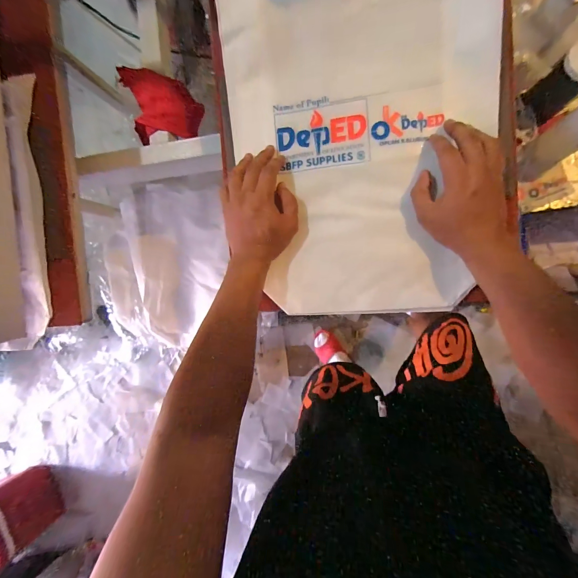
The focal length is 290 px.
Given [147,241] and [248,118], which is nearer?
[248,118]

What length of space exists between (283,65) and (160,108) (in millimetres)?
293

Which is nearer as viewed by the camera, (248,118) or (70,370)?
(248,118)

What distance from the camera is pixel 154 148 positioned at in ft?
1.882

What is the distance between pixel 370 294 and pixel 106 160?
0.705m

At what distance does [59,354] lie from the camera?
59.21 inches

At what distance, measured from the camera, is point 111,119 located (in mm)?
1444

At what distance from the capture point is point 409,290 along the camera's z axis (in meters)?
0.401

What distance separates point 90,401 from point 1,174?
164.7 centimetres

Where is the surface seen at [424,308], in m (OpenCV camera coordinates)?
(0.185, 0.027, 0.397)

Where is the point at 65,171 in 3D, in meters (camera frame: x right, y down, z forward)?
(-0.395, -0.208, 0.514)

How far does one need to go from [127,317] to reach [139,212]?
353 mm

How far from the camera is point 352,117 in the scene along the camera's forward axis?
1.312ft

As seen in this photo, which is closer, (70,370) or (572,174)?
(572,174)

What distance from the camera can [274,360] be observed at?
141.4 cm

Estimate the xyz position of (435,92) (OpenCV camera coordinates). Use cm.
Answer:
(19.4, -26.1, 38.6)

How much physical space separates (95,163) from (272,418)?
128.3cm

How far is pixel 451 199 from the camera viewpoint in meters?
0.359

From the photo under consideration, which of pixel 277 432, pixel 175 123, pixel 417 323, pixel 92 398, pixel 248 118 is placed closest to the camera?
pixel 248 118

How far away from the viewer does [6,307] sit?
1.306ft

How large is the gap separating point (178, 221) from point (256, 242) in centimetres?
50.9

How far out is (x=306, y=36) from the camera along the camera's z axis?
1.318ft

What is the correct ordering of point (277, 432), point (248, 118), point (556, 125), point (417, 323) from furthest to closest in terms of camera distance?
point (277, 432), point (417, 323), point (556, 125), point (248, 118)
